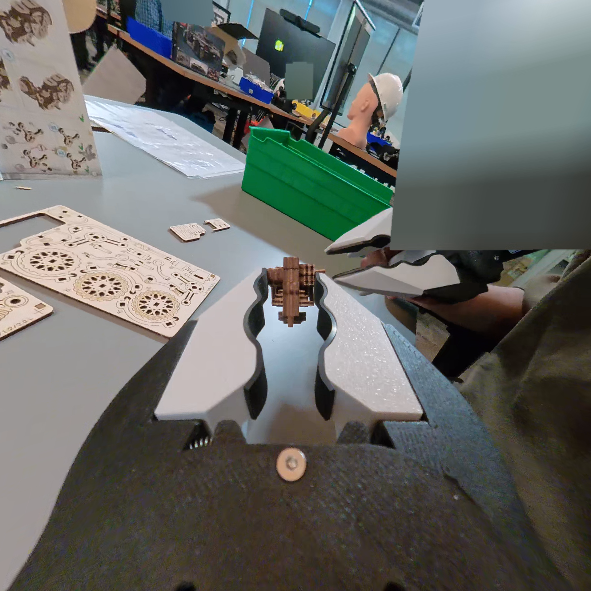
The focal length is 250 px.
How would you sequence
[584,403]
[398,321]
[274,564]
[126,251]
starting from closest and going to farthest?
1. [274,564]
2. [584,403]
3. [126,251]
4. [398,321]

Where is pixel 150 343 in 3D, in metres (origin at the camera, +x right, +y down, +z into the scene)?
(-0.104, 0.035, 0.179)

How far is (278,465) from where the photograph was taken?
5.0 centimetres

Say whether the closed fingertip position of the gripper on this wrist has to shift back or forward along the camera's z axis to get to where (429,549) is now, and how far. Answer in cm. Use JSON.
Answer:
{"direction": "back", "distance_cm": 11.3}

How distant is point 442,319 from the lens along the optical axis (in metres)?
0.351

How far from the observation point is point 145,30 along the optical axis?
67.15 inches

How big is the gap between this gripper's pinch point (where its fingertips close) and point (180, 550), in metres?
0.127

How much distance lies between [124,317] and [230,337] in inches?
5.58

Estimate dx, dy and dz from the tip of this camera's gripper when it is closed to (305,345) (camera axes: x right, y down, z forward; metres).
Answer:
(0.010, 0.063, 0.089)

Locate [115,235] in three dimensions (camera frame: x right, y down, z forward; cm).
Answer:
(-17.4, -5.8, 24.0)

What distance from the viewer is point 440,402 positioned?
66mm

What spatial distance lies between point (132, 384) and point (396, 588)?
0.237 ft

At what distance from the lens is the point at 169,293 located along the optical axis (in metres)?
0.216

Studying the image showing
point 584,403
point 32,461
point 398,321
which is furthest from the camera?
point 398,321

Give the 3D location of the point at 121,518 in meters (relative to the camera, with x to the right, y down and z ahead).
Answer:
(-0.030, 0.039, 0.043)

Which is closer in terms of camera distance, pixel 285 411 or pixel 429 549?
pixel 429 549

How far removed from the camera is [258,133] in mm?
434

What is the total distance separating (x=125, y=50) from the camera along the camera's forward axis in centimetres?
190.6

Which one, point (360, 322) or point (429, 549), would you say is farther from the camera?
point (360, 322)

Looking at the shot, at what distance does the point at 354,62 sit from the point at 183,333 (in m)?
1.447

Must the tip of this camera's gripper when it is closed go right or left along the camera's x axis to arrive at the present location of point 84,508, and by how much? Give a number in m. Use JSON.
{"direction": "left", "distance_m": 0.040}

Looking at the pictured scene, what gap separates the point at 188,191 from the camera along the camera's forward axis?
0.375m

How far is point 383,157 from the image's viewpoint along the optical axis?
1548 millimetres

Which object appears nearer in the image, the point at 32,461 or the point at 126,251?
the point at 32,461

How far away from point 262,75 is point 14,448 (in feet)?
13.437

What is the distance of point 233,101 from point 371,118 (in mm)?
1544

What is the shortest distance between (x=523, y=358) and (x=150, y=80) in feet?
9.017
